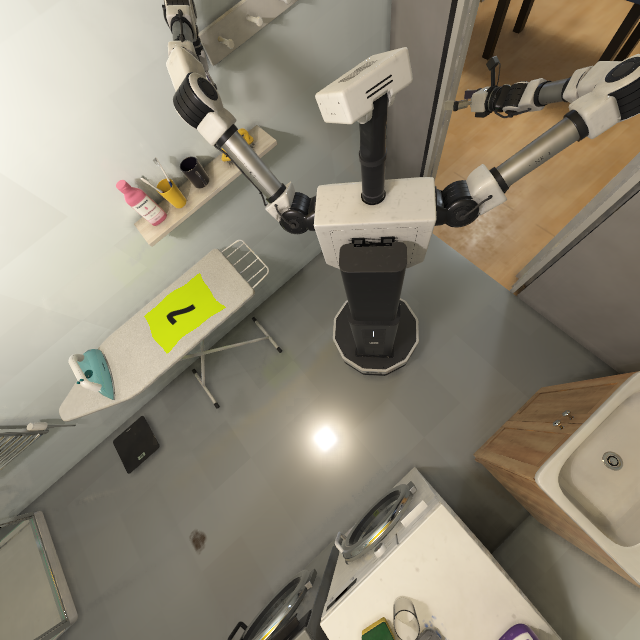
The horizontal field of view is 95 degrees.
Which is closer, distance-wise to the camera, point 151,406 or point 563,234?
point 563,234

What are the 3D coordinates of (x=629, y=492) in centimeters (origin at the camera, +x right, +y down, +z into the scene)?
(115.4, 64.3, 108.9)

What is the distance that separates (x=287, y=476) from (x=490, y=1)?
4.875m

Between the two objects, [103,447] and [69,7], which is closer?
[69,7]

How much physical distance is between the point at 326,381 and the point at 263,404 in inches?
19.57

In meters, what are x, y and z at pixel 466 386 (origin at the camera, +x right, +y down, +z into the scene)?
(0.975, 0.443, 1.944)

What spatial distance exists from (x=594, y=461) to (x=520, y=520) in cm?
81.0

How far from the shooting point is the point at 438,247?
2.282 m

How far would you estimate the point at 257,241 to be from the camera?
1.856 metres

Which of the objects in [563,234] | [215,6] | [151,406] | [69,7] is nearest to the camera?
[69,7]

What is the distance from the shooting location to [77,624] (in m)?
1.929

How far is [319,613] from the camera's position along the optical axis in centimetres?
115.1

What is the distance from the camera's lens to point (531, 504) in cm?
140.1

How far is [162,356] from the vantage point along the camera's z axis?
142.6 centimetres

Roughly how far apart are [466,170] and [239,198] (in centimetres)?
198.5

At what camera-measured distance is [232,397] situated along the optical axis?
221.2 cm

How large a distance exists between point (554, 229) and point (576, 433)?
68.25 inches

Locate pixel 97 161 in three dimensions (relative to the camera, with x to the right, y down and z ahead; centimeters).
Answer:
(-78.2, -55.7, 102.7)

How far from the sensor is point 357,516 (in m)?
1.830

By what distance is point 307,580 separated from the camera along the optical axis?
1.378 meters

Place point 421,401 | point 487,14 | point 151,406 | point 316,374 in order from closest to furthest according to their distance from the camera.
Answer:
1. point 421,401
2. point 316,374
3. point 151,406
4. point 487,14

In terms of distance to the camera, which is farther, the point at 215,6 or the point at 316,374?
the point at 316,374

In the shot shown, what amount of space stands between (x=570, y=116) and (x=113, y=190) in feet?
4.726
